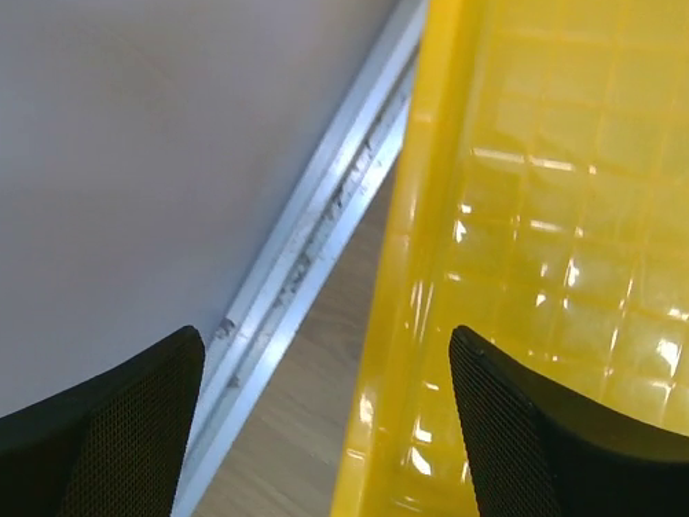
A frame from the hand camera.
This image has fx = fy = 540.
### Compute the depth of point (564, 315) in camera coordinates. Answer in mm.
238

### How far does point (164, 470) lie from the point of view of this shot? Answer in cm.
11.9

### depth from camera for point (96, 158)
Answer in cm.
19.5

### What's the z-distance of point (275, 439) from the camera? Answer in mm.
283

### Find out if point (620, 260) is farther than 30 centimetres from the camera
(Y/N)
N

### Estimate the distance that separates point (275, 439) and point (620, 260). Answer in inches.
7.5

